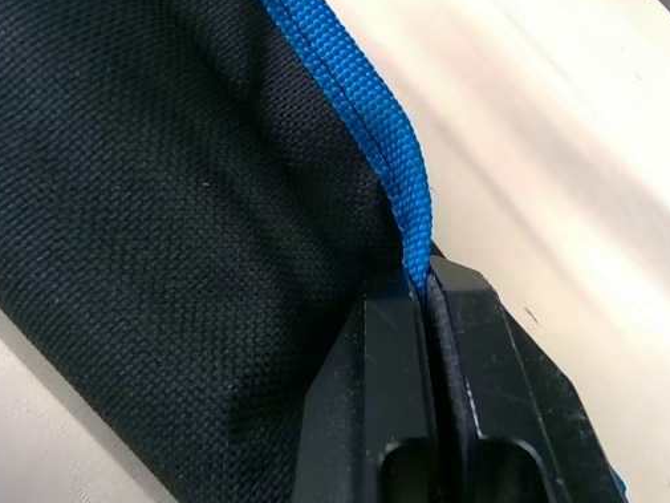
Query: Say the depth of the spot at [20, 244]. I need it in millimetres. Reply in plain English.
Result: Around 77 millimetres.
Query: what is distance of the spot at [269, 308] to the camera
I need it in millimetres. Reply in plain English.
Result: Its depth is about 81 millimetres.
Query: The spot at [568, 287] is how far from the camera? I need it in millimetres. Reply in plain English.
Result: Roughly 151 millimetres.
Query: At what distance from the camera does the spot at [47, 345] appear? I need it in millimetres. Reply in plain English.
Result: Somewhere near 81 millimetres.
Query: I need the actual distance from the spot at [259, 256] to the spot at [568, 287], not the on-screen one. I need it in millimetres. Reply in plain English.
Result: My estimate is 106 millimetres.
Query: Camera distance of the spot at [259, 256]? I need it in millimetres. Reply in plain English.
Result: 83 millimetres.
